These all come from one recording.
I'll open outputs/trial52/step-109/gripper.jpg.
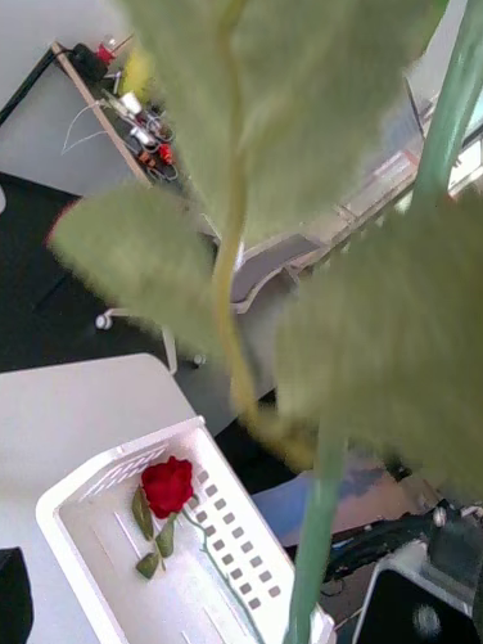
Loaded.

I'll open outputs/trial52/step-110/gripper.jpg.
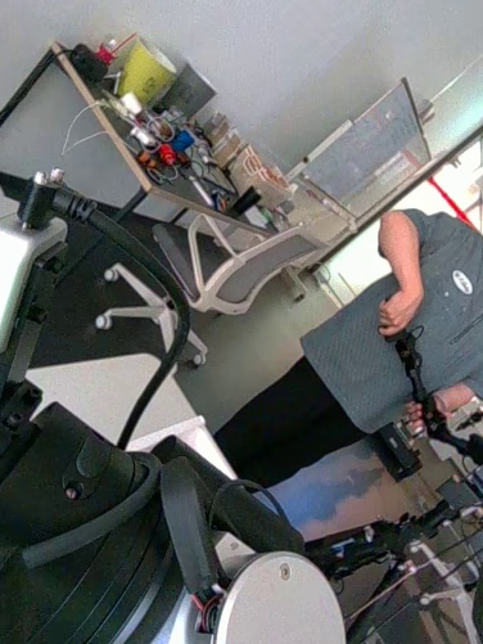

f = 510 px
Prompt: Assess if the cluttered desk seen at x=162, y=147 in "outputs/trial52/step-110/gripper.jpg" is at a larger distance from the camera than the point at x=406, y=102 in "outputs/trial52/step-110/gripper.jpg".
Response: no

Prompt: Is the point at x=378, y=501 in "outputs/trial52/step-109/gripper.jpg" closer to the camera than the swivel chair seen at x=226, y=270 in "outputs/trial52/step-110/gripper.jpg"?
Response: no

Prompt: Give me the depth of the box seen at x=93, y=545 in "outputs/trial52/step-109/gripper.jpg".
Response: 0.65 meters

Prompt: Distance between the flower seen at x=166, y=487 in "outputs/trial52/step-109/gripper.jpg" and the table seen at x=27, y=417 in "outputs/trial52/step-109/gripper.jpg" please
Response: 0.22 meters

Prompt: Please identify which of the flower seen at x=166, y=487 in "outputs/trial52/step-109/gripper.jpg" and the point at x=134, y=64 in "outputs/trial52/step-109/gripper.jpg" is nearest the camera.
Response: the flower seen at x=166, y=487 in "outputs/trial52/step-109/gripper.jpg"

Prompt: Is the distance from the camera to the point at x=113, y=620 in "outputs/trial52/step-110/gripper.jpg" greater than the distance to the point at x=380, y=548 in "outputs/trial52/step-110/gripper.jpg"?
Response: no

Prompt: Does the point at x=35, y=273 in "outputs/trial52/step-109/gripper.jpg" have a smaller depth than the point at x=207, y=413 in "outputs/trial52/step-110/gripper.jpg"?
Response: yes

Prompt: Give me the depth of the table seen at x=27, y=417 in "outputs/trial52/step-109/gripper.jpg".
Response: 0.71 meters

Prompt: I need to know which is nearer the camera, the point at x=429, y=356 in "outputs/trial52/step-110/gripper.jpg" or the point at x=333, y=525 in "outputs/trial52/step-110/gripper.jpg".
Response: the point at x=429, y=356 in "outputs/trial52/step-110/gripper.jpg"

